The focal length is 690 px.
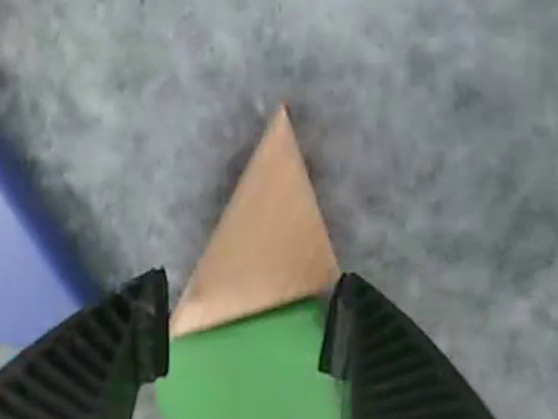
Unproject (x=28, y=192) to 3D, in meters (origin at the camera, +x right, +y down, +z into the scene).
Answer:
(-0.045, -0.003, 0.120)

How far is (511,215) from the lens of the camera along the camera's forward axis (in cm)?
13.3

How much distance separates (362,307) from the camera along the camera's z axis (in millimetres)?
117

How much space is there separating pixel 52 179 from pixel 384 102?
0.061 m

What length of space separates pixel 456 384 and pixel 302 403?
0.146 ft

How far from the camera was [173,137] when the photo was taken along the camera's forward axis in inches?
4.78

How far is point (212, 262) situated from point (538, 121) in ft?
0.203

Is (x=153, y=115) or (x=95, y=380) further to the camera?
(x=153, y=115)

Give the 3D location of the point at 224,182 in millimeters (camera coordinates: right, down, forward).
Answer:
(-10, -5, 126)

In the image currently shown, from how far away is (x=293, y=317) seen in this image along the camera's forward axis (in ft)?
0.424

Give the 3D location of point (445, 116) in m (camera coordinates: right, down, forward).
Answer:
(0.029, -0.016, 0.124)

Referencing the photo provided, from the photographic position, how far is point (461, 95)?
0.123 m

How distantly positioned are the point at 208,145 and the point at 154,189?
13mm

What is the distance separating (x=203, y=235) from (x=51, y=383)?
0.045 meters

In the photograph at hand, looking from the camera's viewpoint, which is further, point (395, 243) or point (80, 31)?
point (395, 243)

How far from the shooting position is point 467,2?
116 mm

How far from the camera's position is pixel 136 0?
110 mm

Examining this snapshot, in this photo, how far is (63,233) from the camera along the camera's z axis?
0.127m

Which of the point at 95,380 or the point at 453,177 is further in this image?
the point at 453,177

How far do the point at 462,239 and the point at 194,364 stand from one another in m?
0.056

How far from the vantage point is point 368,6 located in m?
0.115
